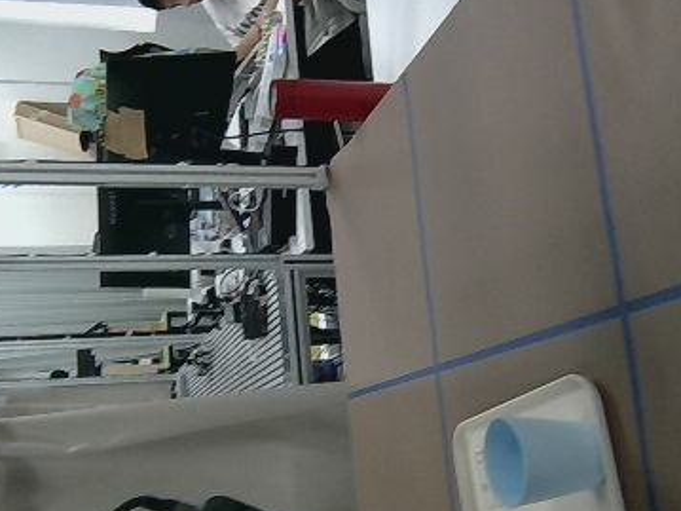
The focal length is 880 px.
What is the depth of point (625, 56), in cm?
70.2
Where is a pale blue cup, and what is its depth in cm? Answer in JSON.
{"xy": [541, 460], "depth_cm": 71.8}
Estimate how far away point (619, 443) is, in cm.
72.6
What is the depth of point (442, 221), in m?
1.061
